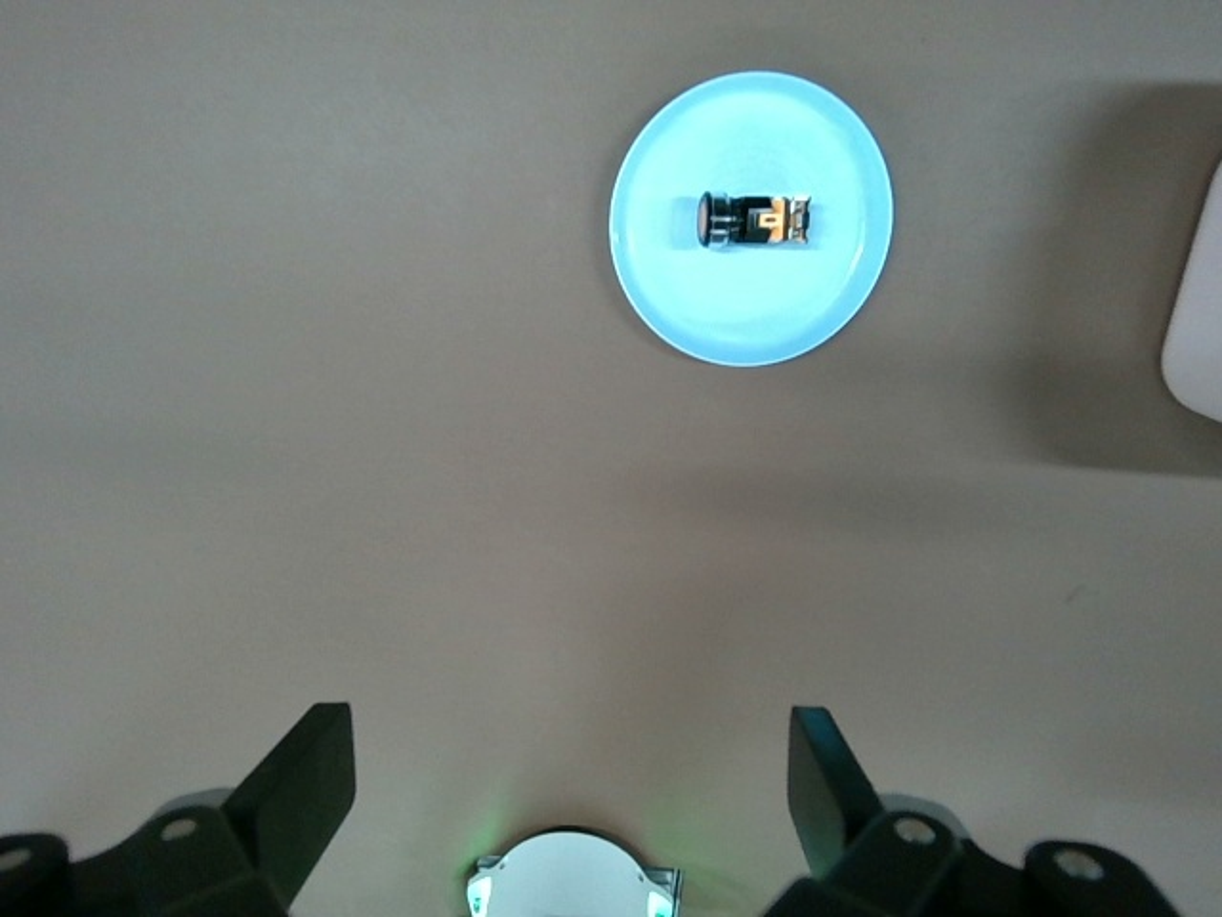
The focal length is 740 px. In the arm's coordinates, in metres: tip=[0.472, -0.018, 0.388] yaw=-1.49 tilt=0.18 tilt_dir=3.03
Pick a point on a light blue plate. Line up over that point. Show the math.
Light blue plate: at (770, 134)
Going straight down, the gripper lands at: (620, 407)
Gap right in the image ≈ 0.102 m
Gap up in the image ≈ 0.182 m
Image right, in the arm's axes = (cos(yaw), sin(yaw)) = (cos(-1.49), sin(-1.49)) = (0.081, -0.997)
Image up, in the arm's axes = (-sin(yaw), cos(yaw)) = (0.997, 0.081)
Move = gap right × image right + gap up × image up = 0.102 × (0.081, -0.997) + 0.182 × (0.997, 0.081) = (0.190, -0.087) m
Target = tip + move = (0.472, -0.018) + (0.190, -0.087) = (0.662, -0.105) m
Length of the move = √(0.190² + (-0.087)²) = 0.209 m
Lined up before moving (within 0.02 m)? 0.209 ≥ 0.02, so no
